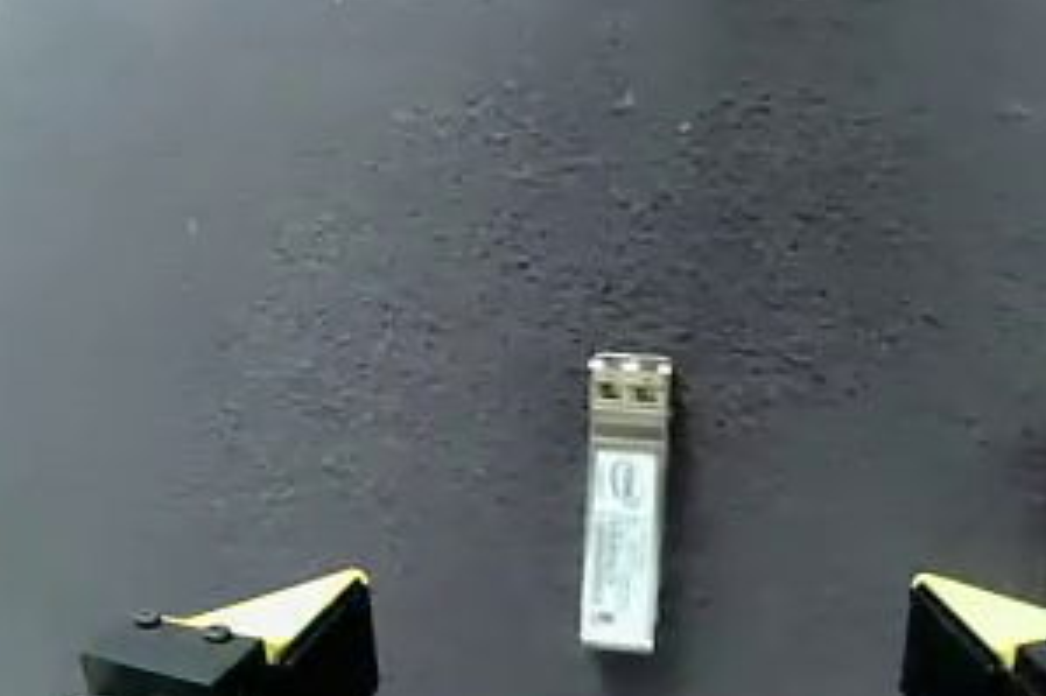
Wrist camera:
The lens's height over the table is 137mm.
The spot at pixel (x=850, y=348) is 0mm above the table.
